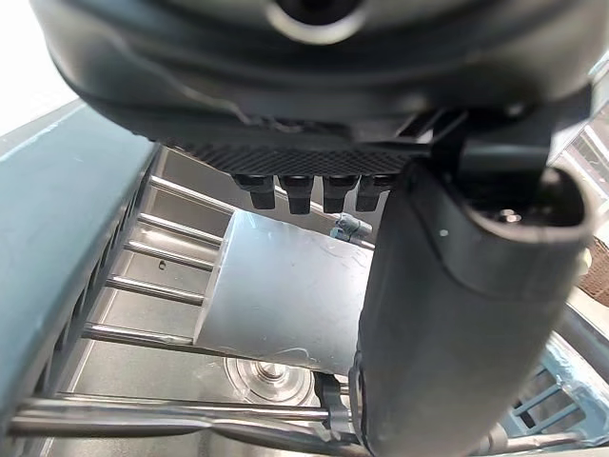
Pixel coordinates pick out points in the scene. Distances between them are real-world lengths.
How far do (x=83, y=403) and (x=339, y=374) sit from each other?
0.093 m

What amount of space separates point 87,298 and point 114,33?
5.15 inches

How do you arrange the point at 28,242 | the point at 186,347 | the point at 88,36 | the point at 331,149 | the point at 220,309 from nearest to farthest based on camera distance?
1. the point at 88,36
2. the point at 331,149
3. the point at 28,242
4. the point at 220,309
5. the point at 186,347

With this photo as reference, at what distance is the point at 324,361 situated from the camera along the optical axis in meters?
0.126

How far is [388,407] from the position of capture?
70 mm

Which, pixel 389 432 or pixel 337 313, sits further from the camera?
pixel 337 313

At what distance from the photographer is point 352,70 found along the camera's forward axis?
0.134 feet

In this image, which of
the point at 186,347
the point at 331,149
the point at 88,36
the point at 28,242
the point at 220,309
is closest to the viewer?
the point at 88,36

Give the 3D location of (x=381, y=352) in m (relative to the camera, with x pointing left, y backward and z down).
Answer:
(-0.015, -0.067, 0.026)

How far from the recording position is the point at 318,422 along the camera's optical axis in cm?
11.8

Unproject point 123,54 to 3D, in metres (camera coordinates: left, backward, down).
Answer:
(0.029, -0.041, -0.028)

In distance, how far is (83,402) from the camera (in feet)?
0.234

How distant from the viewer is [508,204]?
1.95 inches

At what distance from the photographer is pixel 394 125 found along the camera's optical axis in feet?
0.162

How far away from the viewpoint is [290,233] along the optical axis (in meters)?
0.141

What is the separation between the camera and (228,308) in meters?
0.120

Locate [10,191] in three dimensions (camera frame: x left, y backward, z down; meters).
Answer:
(0.100, -0.090, -0.017)

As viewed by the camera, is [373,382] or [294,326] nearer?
[373,382]

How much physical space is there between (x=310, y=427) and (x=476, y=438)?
63 millimetres

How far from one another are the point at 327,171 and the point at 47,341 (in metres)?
0.088

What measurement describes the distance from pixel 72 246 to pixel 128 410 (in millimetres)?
56

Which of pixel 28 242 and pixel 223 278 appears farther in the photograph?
pixel 223 278

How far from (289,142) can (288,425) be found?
0.097m
